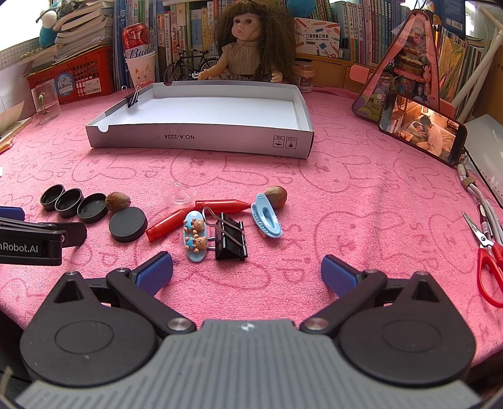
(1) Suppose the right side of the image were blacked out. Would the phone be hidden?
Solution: yes
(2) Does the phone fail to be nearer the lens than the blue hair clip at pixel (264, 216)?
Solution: yes
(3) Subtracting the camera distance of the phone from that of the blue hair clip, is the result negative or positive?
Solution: negative
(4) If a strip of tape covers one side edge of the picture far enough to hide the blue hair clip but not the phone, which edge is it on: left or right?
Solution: left
